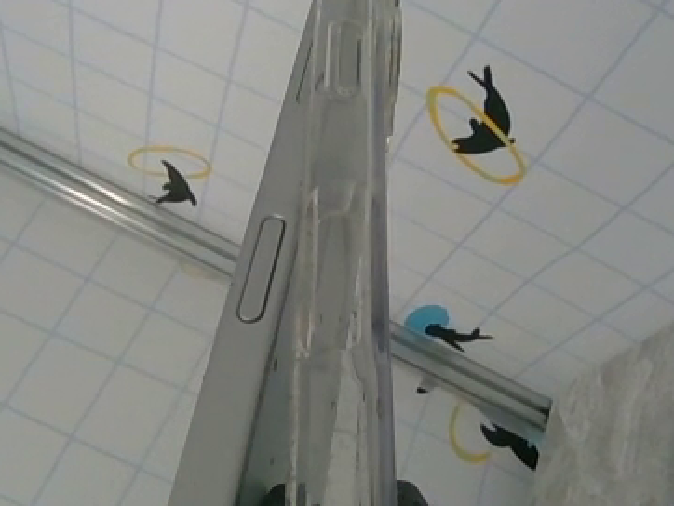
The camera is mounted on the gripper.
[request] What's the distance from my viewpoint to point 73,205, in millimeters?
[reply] 828 millimeters.
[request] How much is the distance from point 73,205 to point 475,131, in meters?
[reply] 0.48 meters.
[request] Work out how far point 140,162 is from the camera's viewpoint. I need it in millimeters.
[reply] 779 millimeters.
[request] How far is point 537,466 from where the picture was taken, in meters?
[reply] 0.76 meters.
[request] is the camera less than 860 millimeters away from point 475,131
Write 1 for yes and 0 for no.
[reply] 1
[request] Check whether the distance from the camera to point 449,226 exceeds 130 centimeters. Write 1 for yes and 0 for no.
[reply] 0
